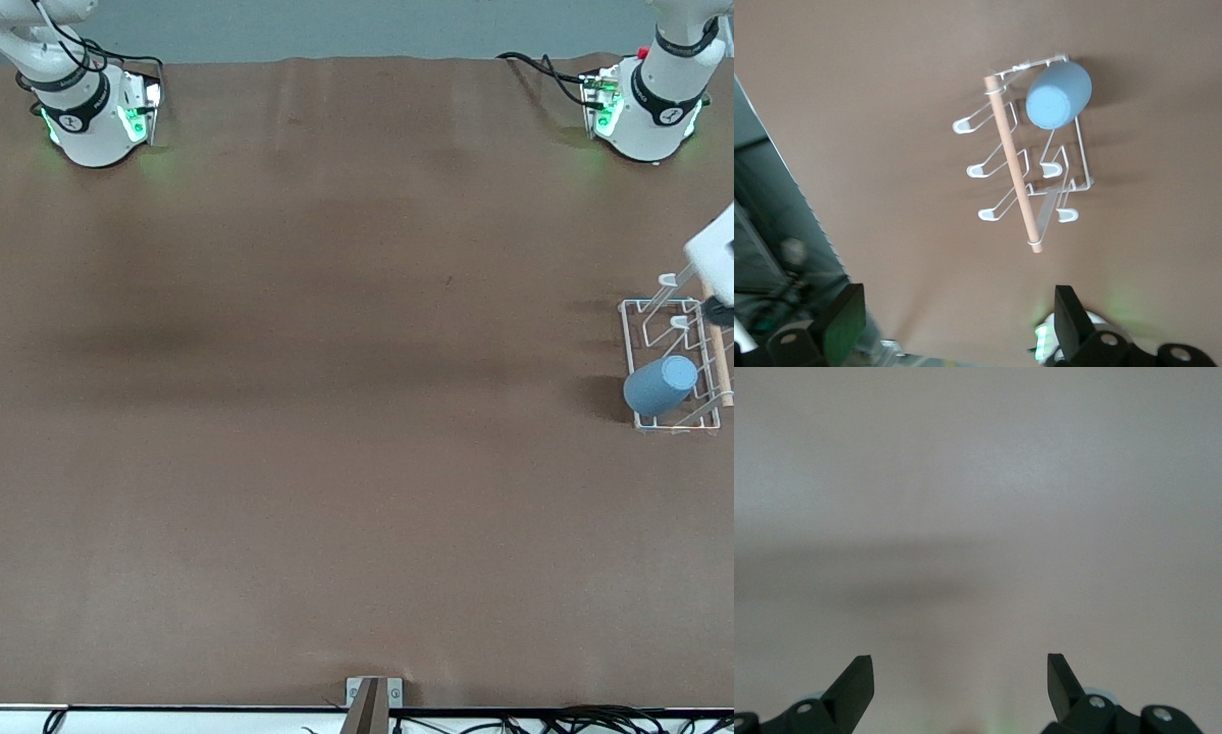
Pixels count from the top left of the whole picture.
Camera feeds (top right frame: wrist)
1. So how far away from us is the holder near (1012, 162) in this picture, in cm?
40.9 centimeters
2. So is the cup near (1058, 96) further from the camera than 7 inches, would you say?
Yes
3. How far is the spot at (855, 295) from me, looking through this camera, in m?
0.139 meters
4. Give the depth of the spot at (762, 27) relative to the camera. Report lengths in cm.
67.1 centimeters
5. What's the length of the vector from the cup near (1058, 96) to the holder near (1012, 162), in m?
0.097 meters
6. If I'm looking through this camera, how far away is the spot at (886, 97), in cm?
64.3 centimeters
